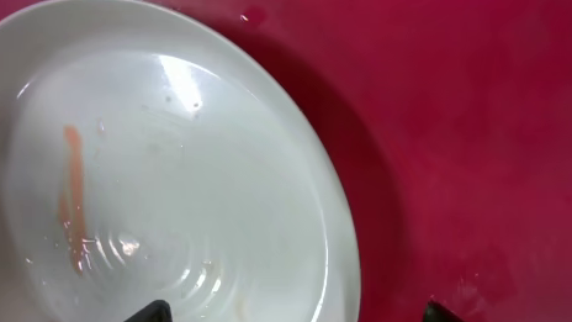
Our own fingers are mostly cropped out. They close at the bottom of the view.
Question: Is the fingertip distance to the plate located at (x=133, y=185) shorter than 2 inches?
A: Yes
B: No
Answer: B

